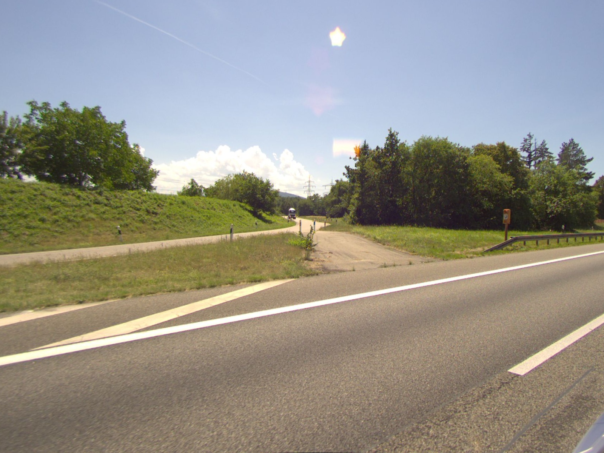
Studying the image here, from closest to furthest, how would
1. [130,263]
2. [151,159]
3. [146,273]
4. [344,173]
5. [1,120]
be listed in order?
[146,273] → [130,263] → [1,120] → [151,159] → [344,173]

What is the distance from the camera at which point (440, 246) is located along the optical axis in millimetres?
18523

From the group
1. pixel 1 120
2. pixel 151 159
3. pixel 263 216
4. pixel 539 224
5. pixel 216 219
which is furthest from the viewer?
pixel 263 216

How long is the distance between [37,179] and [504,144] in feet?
155

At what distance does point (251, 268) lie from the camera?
12.0m

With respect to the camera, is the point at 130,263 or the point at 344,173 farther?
the point at 344,173

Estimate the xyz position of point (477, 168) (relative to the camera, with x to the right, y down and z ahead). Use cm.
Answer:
(2125, -675, 4441)

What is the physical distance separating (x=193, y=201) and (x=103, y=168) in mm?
9428

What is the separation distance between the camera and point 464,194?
39993mm

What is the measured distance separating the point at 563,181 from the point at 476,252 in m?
35.8

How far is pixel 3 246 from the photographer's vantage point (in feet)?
55.9

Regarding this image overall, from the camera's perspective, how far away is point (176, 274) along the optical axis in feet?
35.3

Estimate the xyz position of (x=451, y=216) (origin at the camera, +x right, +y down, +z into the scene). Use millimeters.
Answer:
(16673, -1081, 41018)

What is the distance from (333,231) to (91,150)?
20094mm

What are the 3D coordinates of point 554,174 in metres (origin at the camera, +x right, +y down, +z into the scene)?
(31.53, -6.21, 45.44)

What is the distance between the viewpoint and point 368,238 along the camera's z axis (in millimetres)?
23628

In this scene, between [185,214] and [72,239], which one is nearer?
[72,239]

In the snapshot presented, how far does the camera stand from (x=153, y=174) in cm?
4360

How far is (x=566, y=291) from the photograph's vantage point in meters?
7.84

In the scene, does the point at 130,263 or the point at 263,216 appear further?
the point at 263,216

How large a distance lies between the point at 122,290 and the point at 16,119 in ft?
90.4

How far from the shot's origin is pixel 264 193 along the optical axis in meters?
57.8

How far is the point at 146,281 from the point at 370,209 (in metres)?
35.4
